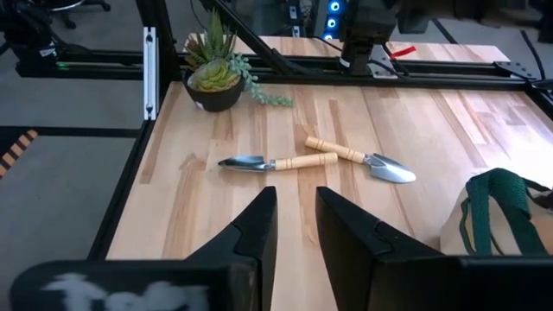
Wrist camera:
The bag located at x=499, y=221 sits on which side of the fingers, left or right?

right

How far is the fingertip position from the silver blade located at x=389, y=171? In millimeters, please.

347 millimeters

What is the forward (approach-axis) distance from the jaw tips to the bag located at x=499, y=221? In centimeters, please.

10.4 centimeters

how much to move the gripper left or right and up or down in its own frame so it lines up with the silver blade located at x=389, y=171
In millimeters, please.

right: 158 millimeters, down: 116 millimeters

